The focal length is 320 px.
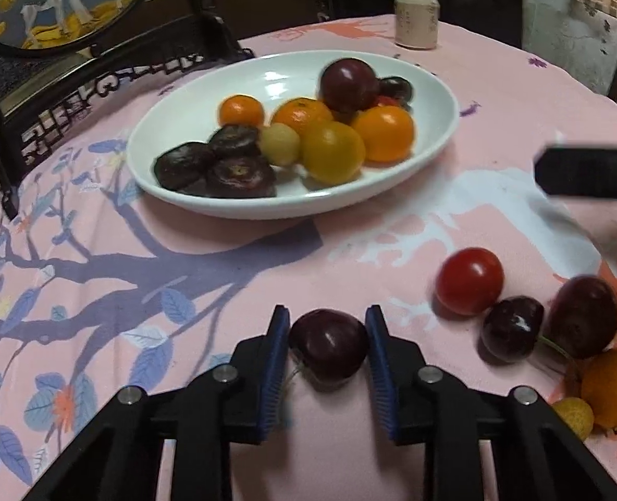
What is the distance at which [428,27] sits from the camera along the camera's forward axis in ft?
1.158

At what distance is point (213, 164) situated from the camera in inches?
7.03

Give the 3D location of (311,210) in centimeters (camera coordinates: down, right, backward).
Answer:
(-1.9, 0.2, -15.5)

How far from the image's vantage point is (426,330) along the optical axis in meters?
0.134

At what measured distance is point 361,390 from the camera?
122 mm

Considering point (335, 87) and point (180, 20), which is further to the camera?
point (180, 20)

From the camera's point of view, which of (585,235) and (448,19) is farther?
(448,19)

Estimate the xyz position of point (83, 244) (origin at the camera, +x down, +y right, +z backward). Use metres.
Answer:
(-0.002, -0.171, -0.199)

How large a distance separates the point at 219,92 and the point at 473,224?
26.7cm

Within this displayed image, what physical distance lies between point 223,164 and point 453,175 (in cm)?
14.9

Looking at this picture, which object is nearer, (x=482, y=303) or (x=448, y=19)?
(x=482, y=303)

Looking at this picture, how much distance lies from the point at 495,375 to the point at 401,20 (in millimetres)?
463

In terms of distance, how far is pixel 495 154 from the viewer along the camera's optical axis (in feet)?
0.678

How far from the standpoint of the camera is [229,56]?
0.402 meters

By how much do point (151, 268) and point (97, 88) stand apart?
33.0cm

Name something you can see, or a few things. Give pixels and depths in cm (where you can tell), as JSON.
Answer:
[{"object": "dark plum", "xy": [583, 316], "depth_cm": 9.2}, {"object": "red tomato", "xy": [469, 280], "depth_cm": 12.1}, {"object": "white plate", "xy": [435, 146], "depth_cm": 15.9}, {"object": "small yellow fruit", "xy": [574, 415]}, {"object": "dark cherry", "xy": [328, 342], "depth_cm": 10.8}]

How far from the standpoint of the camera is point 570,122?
0.225 metres

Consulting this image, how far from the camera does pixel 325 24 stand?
517 mm
